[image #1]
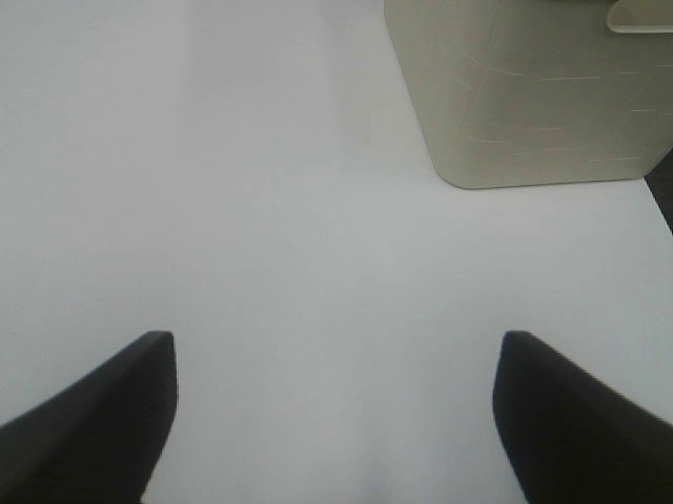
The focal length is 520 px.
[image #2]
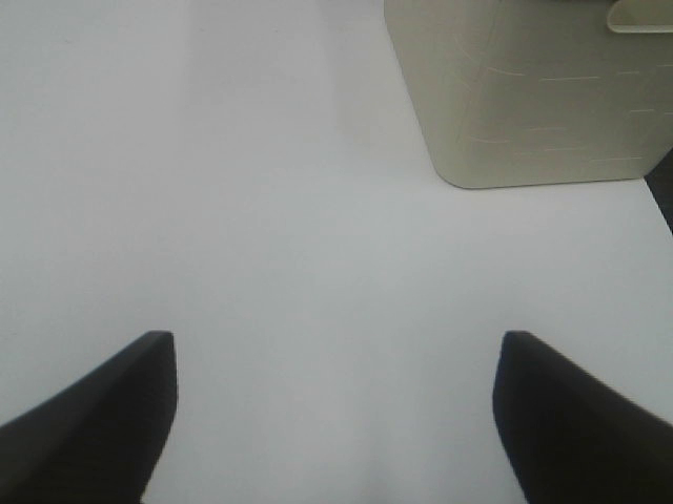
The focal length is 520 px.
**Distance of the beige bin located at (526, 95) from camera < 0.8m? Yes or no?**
yes

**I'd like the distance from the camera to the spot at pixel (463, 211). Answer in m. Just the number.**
0.445

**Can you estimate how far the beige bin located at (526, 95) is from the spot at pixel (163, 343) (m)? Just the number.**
0.328

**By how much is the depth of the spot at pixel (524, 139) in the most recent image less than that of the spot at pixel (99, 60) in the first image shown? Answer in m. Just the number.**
0.124

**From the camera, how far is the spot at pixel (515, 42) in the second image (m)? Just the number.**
0.330

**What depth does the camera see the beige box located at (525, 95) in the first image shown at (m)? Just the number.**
0.366

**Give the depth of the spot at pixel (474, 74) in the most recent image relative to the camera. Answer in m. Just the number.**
0.365

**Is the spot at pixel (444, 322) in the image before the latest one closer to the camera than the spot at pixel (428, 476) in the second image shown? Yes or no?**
no

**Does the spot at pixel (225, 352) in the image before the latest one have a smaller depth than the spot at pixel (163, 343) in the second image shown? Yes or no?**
no

